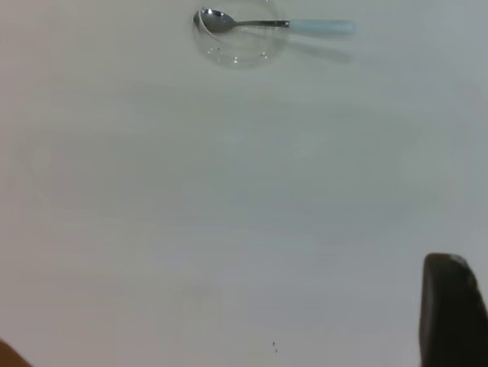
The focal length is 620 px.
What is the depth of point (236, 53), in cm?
55.9
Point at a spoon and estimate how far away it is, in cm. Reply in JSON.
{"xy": [214, 21], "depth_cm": 56.4}
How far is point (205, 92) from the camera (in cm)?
53.3
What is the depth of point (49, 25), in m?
0.552
